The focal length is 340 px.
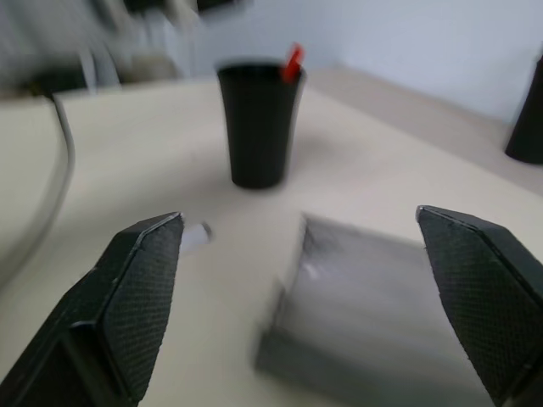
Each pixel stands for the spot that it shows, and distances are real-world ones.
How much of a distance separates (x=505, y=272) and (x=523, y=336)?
11 mm

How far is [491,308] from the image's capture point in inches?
2.65

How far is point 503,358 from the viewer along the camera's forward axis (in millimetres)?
64

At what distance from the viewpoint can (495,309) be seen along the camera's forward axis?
66mm

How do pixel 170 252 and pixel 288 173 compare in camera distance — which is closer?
pixel 170 252

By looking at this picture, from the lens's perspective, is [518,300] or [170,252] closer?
[518,300]

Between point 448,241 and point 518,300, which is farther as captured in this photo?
point 448,241

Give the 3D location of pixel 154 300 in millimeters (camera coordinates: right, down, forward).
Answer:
(-26, 22, 76)

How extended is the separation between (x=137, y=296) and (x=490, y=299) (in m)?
0.072

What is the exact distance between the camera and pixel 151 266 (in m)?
0.076

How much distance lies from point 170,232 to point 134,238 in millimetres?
17

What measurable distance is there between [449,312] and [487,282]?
0.018 m

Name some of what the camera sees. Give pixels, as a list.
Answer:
- red marker (292, 62)

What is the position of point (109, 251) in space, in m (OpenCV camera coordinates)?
(-0.033, 0.010, 0.071)

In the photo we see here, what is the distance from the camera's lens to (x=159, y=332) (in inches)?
3.05

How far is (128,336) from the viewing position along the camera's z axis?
6.4 centimetres

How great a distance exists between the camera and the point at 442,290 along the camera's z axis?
0.286 feet

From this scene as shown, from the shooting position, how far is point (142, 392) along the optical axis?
0.069 m
